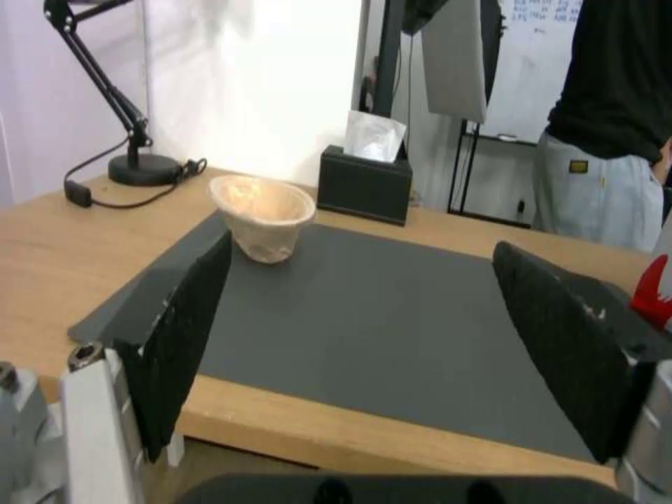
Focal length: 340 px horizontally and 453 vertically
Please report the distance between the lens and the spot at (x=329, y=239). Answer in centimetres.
The spot at (x=329, y=239) sits about 62.5 centimetres away.
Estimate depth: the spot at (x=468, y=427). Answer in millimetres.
About 308 millimetres.
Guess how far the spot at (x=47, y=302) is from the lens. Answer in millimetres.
The camera is 378 millimetres from the spot at (x=47, y=302).
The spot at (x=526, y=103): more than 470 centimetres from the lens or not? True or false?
false
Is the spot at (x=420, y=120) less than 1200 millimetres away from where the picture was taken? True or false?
false
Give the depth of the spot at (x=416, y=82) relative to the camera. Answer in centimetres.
The camera is 290.4 centimetres from the spot at (x=416, y=82).
